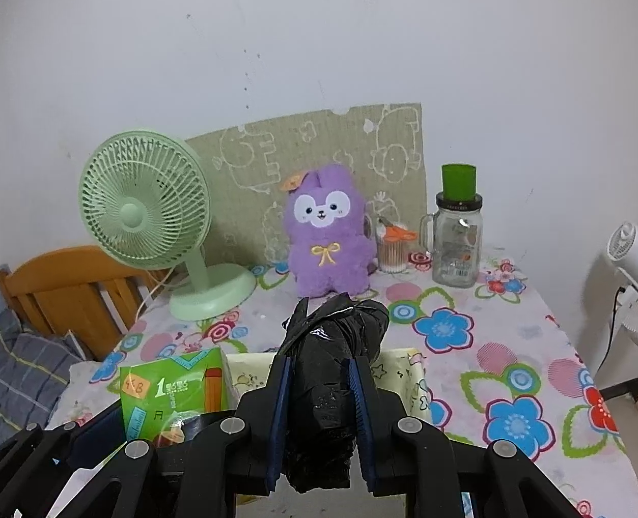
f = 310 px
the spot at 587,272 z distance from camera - 0.557 meters.
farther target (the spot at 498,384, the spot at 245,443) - The spot at 498,384.
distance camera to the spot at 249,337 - 0.434 meters.
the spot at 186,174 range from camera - 0.375 meters.
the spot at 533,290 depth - 0.417 meters.
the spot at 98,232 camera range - 0.392 meters.
